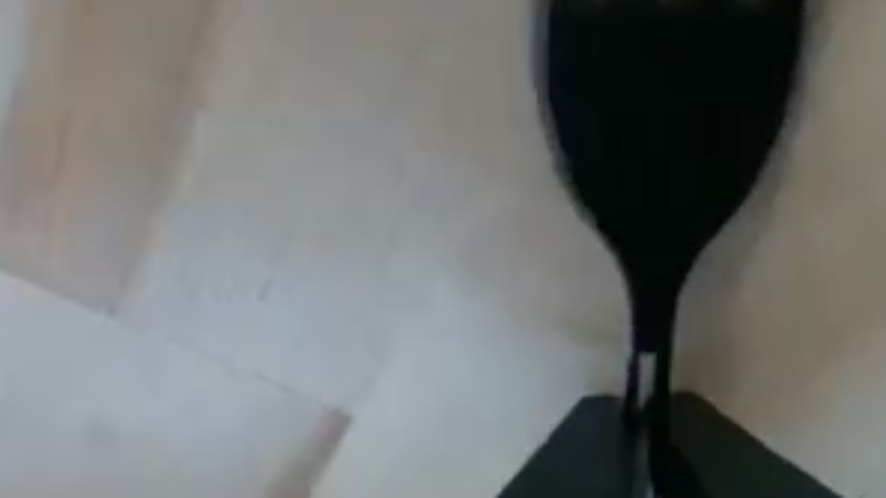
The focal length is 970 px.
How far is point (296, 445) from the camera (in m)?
0.114
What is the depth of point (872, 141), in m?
0.089
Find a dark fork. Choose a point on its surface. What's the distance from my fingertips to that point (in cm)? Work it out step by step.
Where the fingertips would meet: at (645, 443), depth ≈ 11.0 cm
Dark fork: at (672, 61), depth ≈ 8.6 cm
Forward = object depth − fingertip depth = 8.6 − 11.0 = -2.4 cm
Right of the fingertips ≈ 0.0 cm
Down from the fingertips ≈ -3.8 cm
Distance = √(forward² + right² + down²) = √((-2.4)² + 0.0² + (-3.8)²) = 4.5 cm
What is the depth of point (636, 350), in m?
0.102
